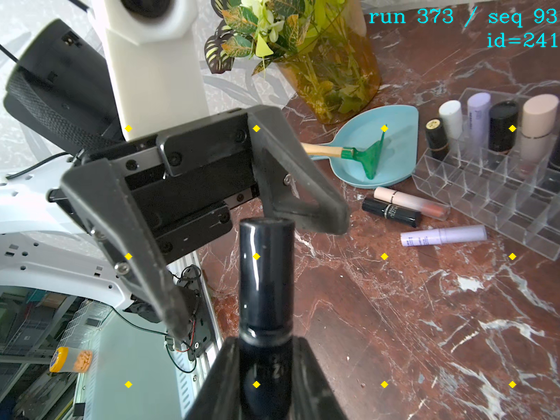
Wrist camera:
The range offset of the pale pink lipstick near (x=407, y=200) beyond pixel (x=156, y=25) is 23 cm.
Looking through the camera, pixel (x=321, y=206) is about 11 cm away.
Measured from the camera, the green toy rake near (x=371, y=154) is 40 cm away.
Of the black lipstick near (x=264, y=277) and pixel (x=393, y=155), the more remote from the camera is pixel (x=393, y=155).
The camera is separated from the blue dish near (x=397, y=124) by 41 cm.
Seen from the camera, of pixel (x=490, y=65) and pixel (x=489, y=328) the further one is pixel (x=490, y=65).
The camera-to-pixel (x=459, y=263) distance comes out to 28 cm.
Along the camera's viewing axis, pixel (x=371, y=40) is 55 cm out.
